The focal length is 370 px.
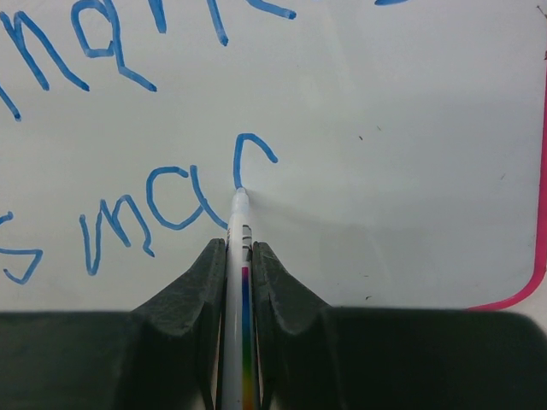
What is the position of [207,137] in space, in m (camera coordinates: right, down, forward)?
(-0.031, -0.032, 0.172)

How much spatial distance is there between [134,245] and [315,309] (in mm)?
148

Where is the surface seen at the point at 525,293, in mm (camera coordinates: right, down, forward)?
(146, 52, 225)

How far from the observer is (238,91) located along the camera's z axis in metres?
0.162

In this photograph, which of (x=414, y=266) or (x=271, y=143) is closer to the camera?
(x=271, y=143)

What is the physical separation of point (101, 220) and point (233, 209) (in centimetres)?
7.5

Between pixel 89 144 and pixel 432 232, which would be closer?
pixel 89 144

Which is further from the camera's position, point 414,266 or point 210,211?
point 414,266

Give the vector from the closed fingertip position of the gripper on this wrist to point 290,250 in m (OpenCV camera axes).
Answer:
(0.023, 0.007, 0.056)

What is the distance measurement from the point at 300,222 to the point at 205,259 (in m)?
0.087

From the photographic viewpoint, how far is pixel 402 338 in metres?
0.032

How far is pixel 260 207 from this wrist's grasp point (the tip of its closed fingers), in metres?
0.046

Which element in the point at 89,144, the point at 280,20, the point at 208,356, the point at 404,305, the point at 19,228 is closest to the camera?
the point at 208,356

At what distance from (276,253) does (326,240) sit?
0.028 meters

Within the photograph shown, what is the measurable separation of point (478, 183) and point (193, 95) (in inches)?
5.63

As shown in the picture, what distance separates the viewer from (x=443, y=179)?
0.612ft

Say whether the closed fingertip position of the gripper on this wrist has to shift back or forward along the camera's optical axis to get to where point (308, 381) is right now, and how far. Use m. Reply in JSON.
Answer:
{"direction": "back", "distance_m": 0.107}

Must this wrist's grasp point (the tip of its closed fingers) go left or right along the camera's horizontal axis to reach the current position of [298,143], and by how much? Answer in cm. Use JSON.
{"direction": "right", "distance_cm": 2.6}

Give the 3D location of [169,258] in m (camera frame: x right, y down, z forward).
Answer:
(-0.059, 0.030, 0.205)

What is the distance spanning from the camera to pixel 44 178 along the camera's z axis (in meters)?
0.179

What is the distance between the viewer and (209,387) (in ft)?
0.235

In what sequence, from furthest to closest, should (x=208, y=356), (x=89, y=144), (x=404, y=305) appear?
1. (x=404, y=305)
2. (x=89, y=144)
3. (x=208, y=356)

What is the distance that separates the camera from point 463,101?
6.61 inches

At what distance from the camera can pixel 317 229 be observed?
0.198m

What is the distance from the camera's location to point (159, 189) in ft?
0.605

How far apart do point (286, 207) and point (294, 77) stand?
0.212 ft

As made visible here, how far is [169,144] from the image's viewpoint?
0.173 m
